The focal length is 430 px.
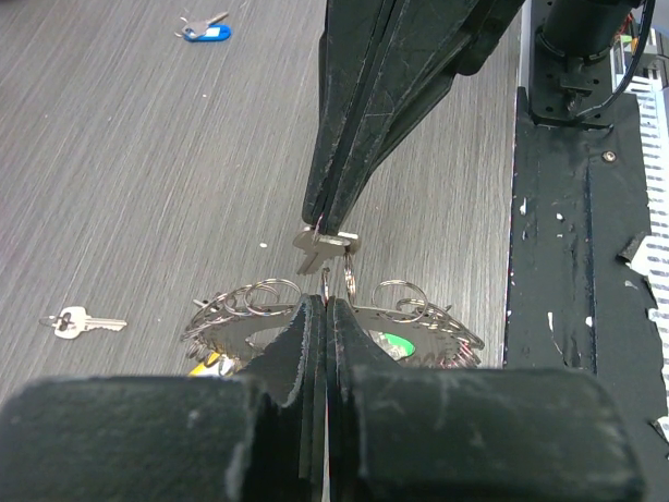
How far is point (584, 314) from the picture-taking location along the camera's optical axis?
304 mm

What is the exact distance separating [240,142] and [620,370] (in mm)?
343

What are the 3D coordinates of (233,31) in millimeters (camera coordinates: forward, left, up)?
(440, 104, 227)

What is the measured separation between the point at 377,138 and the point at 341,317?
51 mm

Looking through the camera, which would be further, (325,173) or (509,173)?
(509,173)

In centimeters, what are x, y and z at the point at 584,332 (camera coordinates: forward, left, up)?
(29.9, -17.6, -5.8)

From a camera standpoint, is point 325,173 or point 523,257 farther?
point 523,257

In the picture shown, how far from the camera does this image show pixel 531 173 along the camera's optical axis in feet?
1.166

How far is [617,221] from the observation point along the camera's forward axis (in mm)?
331

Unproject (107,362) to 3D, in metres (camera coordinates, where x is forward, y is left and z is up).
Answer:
(0.304, 0.163, -0.080)

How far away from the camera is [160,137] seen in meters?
0.386

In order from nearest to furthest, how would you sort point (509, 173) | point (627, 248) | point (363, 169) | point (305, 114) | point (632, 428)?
point (363, 169), point (632, 428), point (627, 248), point (509, 173), point (305, 114)

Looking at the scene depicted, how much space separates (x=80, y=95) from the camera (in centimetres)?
41.2

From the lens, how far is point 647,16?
332mm

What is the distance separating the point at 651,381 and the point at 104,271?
0.402 metres

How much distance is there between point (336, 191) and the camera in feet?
0.422

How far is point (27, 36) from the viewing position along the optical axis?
448mm

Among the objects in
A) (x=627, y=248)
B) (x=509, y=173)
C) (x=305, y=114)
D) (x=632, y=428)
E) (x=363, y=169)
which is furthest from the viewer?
(x=305, y=114)

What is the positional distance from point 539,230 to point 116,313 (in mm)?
331

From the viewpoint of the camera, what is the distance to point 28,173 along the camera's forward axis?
0.375 m

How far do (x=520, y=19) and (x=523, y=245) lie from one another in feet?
0.851

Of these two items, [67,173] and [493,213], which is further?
[67,173]

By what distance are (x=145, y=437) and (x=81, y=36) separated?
541 millimetres
